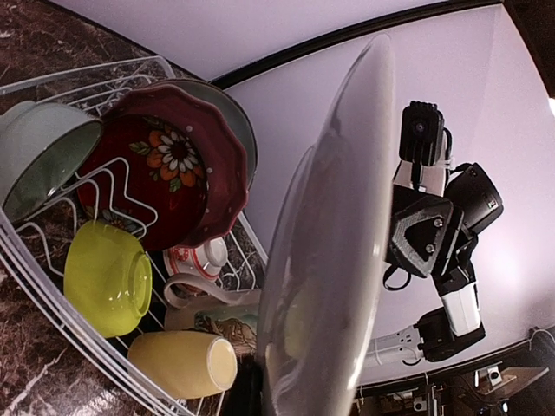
What distance is point column 43, row 259 from the camera at (millimeters)? Number only.
241
Could you estimate how far point column 221, row 104 is from the camera (millimeters)? Number only.
338
Point column 503, row 377 — depth (millimeters)? Number only.
595
What is the depth value of point column 504, row 68 (millimeters)? Number only.
585
What's the spatial distance between point column 504, row 68 and point column 221, row 104 (millimeters)? Number only.
800
How far off is point column 506, row 192 from whoever took this picture (millimeters)? Number only.
618
Compute the depth of point column 463, row 109 in camera coordinates. I need it in millimeters. Number only.
644
How far back from the lens is point column 99, row 38 (millimeters)? Number only.
385
